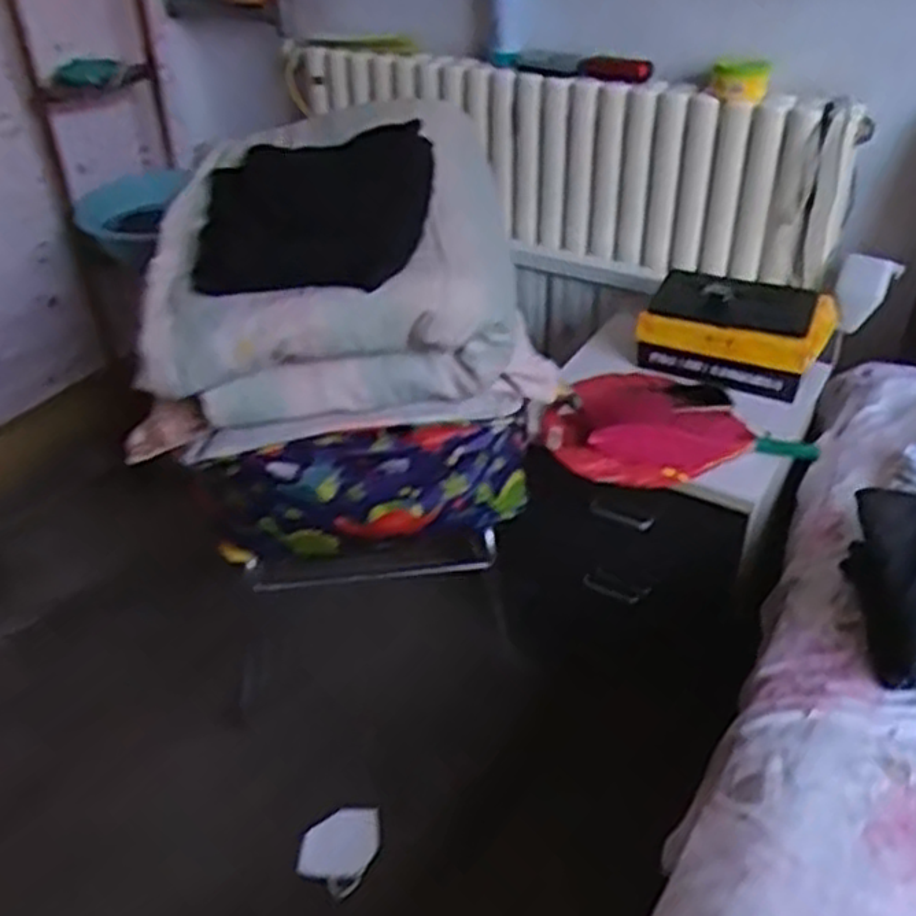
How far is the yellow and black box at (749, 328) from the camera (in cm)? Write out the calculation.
Endpoints: (644, 309), (823, 352)
True span ≈ 31.5 cm
Span in pixels = sqrt((823 - 644)^2 + (352 - 309)^2) = 184 px
Focal length ≈ 920 px
Depth = focal length * true span / span in pixels = 920 * 31.5 / 184 = 157.5 cm
